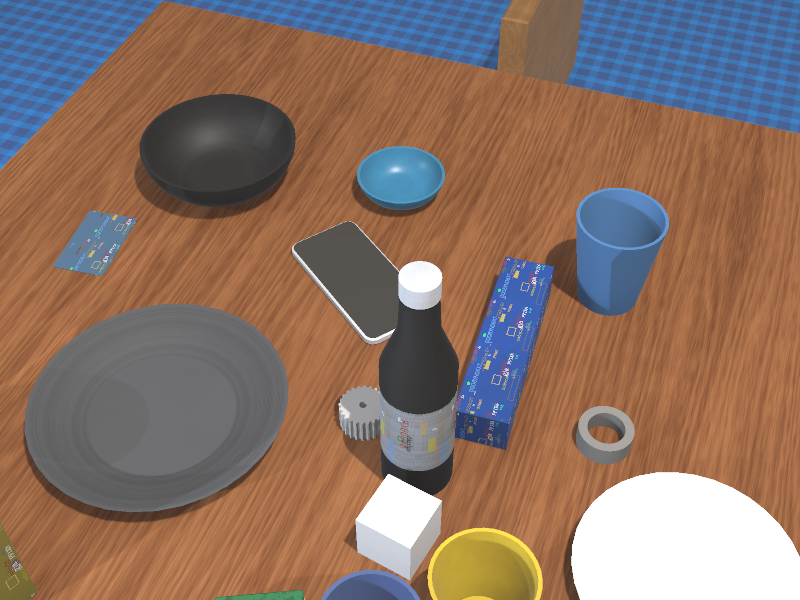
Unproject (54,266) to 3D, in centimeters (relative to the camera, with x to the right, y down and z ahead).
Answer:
(-34.5, -3.3, 104.9)

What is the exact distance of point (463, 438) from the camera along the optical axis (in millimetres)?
904

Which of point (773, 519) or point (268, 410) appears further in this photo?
point (268, 410)

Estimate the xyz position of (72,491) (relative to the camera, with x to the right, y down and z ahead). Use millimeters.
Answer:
(-263, 154, 844)

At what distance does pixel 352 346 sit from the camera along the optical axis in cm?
97.8

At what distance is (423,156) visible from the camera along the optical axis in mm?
1130

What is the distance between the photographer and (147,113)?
1220mm

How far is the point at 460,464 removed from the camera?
0.889 meters

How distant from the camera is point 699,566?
0.819m

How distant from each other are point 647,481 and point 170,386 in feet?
1.382

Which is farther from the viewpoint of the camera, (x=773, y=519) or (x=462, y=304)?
(x=462, y=304)

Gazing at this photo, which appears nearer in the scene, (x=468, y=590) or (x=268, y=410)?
(x=468, y=590)

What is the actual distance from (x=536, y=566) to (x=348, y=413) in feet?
0.754

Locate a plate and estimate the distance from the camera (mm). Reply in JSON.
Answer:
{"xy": [156, 407], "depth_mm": 925}

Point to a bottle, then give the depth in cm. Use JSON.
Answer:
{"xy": [418, 385], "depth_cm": 76.1}

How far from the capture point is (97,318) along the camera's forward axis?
1.003 meters

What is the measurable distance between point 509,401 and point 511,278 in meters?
0.145

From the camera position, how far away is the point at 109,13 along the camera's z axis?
273.2 centimetres

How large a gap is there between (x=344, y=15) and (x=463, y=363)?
76.42 inches
